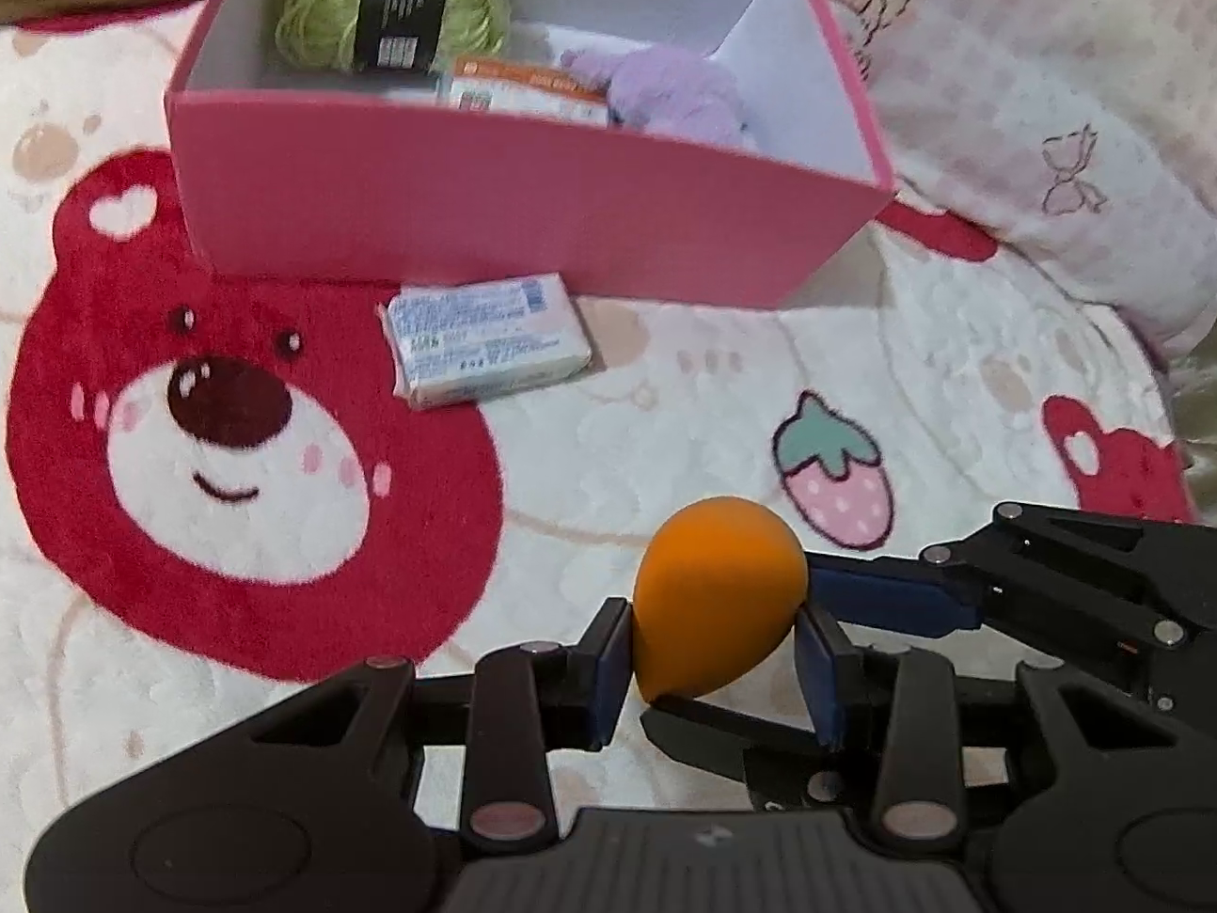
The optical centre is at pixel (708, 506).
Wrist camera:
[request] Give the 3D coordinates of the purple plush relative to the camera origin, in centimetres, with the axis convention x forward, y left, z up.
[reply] 31.1, 1.8, 17.4
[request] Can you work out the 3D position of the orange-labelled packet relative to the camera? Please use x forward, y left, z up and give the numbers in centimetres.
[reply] 30.3, 9.2, 18.0
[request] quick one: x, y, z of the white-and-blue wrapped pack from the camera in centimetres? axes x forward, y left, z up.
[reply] 27.0, 8.8, 4.6
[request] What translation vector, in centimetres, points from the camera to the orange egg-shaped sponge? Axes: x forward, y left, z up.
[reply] 14.6, -0.1, -2.9
